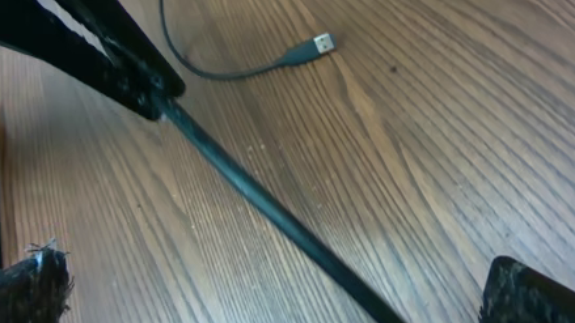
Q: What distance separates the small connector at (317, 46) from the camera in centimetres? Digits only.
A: 32.5
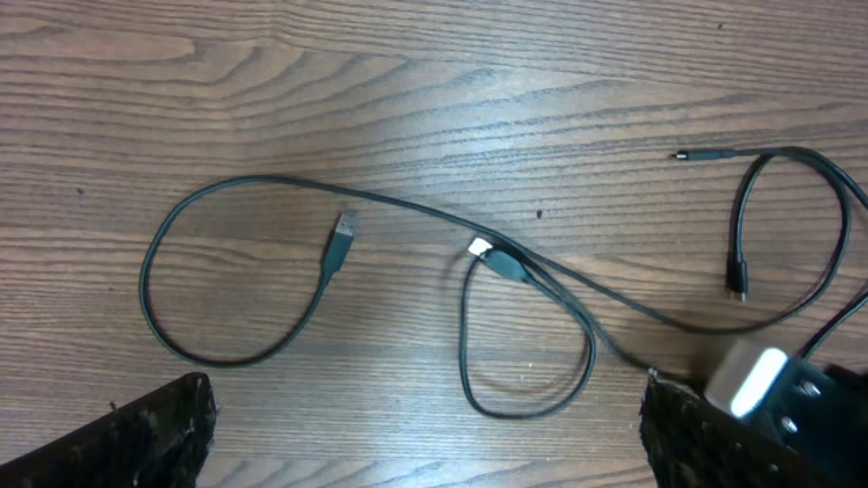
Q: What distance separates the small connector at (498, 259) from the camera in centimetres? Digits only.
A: 30.3
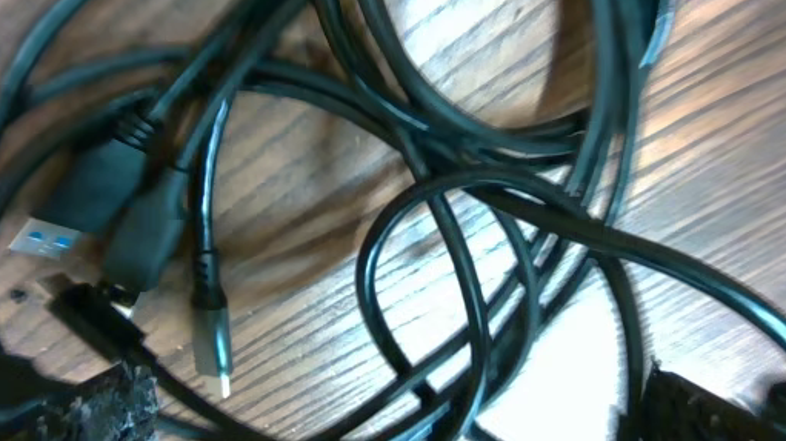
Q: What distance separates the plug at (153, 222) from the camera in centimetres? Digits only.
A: 12.8
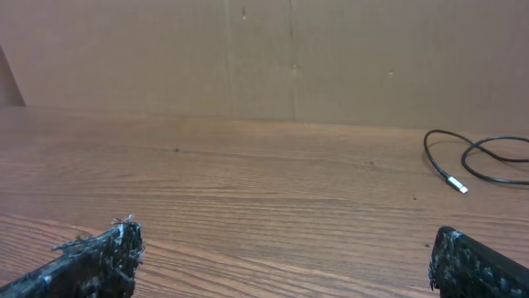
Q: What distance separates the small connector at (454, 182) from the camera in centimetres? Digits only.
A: 41.5
